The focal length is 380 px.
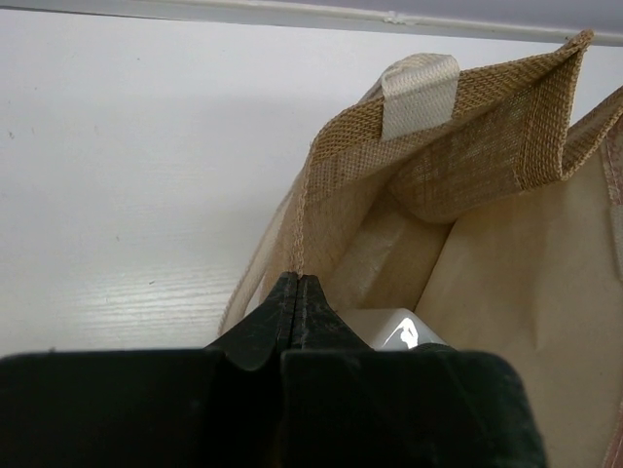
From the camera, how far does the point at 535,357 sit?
0.785ft

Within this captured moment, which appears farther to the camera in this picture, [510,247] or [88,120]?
[88,120]

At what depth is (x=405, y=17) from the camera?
1.566ft

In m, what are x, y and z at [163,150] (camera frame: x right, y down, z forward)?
(-0.155, -0.091, 0.388)

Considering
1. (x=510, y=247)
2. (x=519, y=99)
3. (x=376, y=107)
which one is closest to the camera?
(x=376, y=107)

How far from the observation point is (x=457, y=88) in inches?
6.63

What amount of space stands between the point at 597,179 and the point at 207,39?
39.6cm

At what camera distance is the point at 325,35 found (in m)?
0.449

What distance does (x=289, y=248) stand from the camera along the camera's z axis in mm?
152

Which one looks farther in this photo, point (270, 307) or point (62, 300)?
point (62, 300)

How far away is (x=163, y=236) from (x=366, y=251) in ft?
0.659

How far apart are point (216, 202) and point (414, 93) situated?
10.53 inches

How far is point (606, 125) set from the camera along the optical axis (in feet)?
0.602

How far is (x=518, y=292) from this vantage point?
27.0 cm

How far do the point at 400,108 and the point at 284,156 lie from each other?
0.833ft

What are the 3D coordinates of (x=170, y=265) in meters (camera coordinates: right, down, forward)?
(-0.139, 0.025, 0.368)

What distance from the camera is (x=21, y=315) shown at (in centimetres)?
33.8
